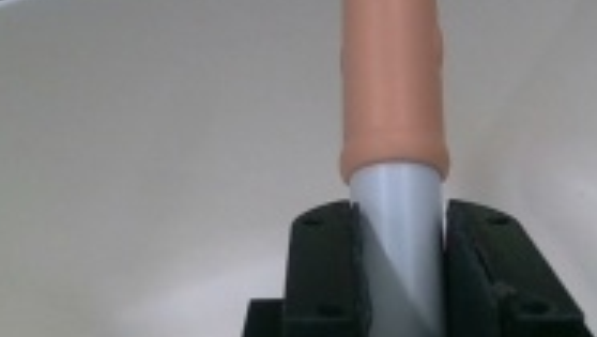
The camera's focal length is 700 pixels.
Q1. Quick one: the spot at 69,300 or the spot at 328,97, which is farther out from the camera?
A1. spot at 69,300

Q2. The spot at 383,277 and the spot at 197,165: which one is nearer to the camera?
A2. spot at 383,277

Q3. For my depth test, please say which of the spot at 499,242 and the spot at 566,133 is the farther object.
A3. spot at 566,133

